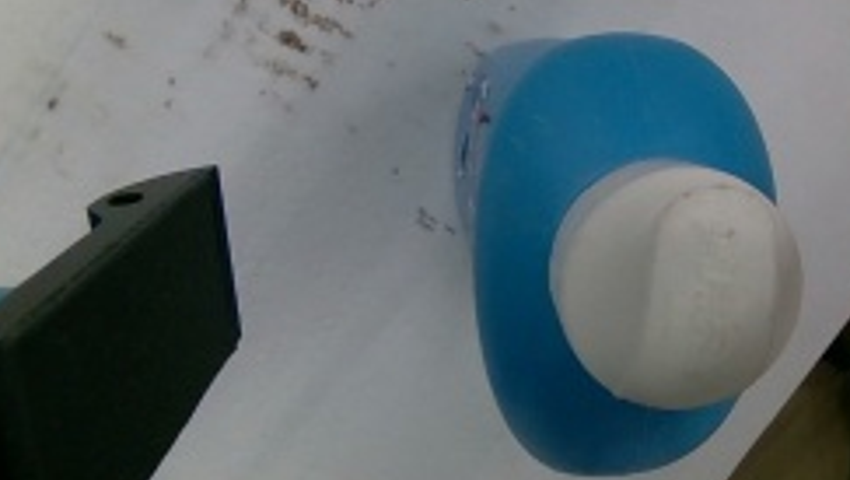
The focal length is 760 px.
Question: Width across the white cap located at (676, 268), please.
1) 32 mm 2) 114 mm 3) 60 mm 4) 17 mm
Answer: 1)

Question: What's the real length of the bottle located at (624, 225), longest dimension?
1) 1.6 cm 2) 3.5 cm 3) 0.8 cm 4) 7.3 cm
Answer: 4)

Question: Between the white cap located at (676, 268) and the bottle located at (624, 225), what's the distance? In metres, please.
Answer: 0.009 m.

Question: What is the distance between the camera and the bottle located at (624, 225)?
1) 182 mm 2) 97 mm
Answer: 2)

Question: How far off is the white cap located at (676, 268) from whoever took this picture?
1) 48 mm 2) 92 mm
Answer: 2)

